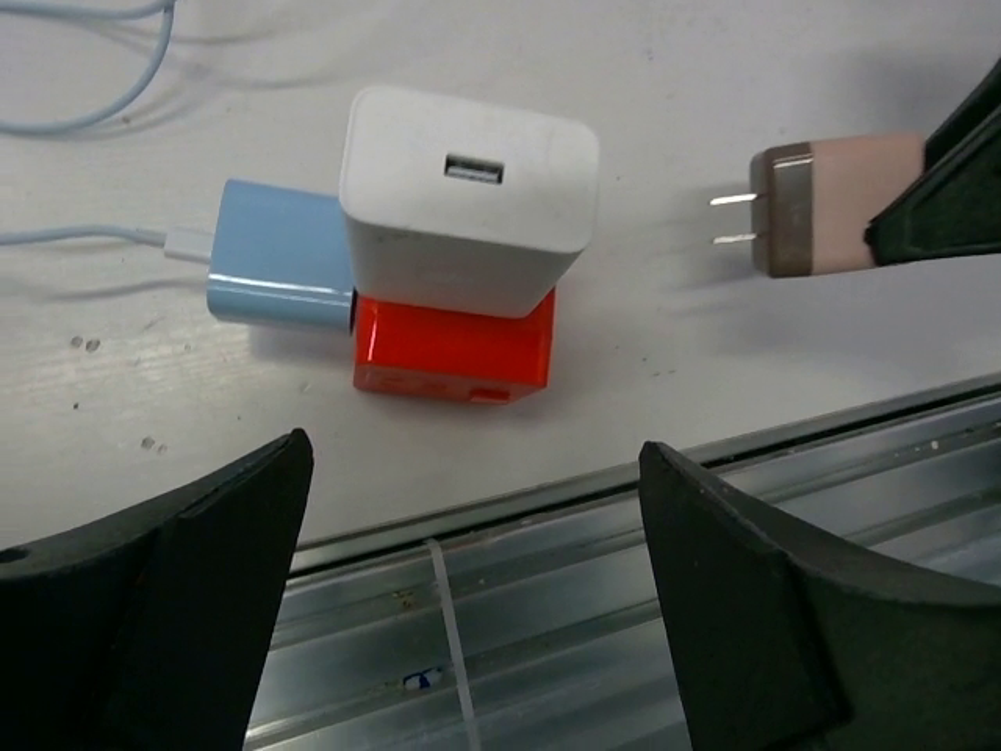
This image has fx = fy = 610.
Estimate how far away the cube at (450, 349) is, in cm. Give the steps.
True size ≈ 5.9 cm
Edges: (354, 353), (553, 345)
Size in the image = √((553 − 354)² + (353 − 345)²) = 199 px
Distance from the camera = focal length × true size ÷ size in the image = 610 × 5.9 ÷ 199 = 18.1 cm
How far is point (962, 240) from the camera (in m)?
0.178
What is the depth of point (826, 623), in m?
0.065
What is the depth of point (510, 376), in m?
0.185
